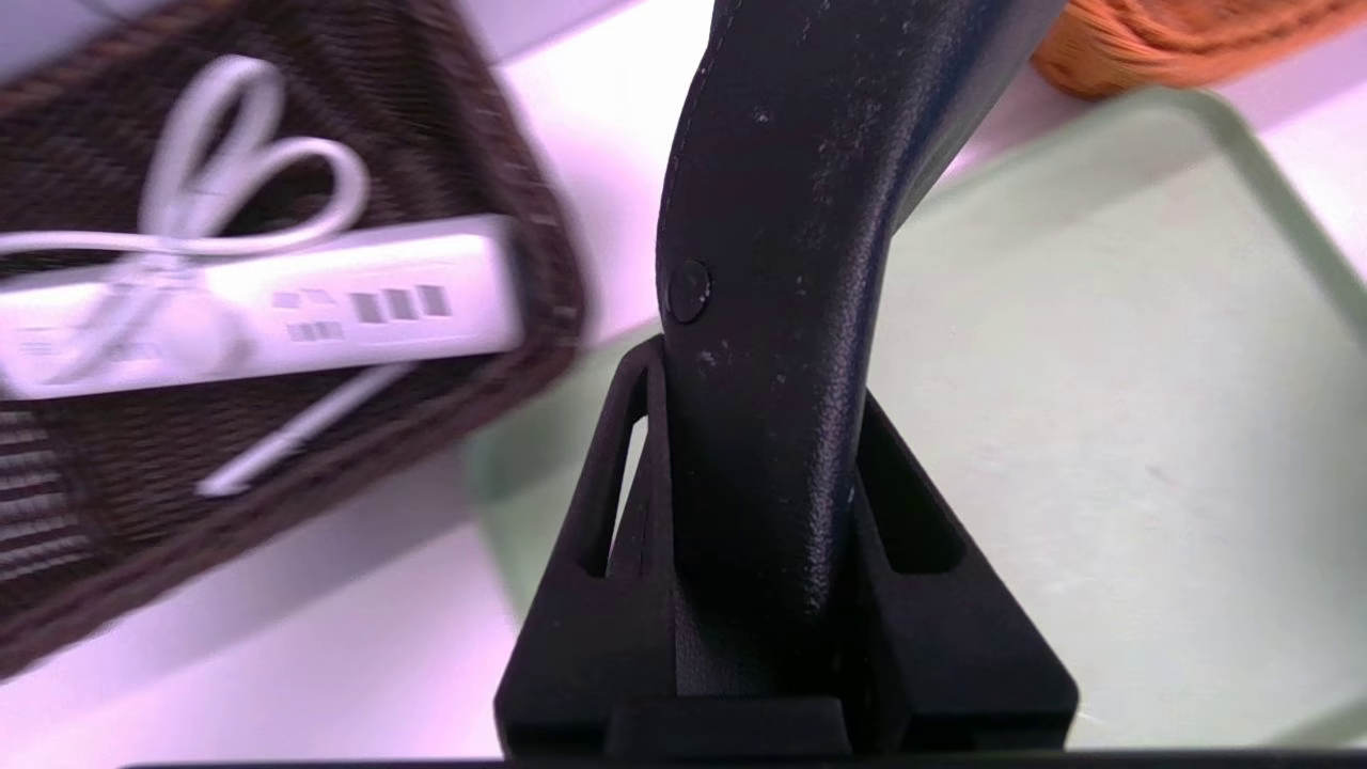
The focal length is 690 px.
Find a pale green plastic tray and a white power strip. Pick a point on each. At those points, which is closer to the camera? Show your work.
Pale green plastic tray: at (1117, 380), depth ≈ 29.7 cm
White power strip: at (396, 295), depth ≈ 26.1 cm
Compare the depths: 26.1 < 29.7
Answer: white power strip
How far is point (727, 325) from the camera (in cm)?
9.2
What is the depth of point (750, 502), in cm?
9.2
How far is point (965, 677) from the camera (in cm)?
6.9
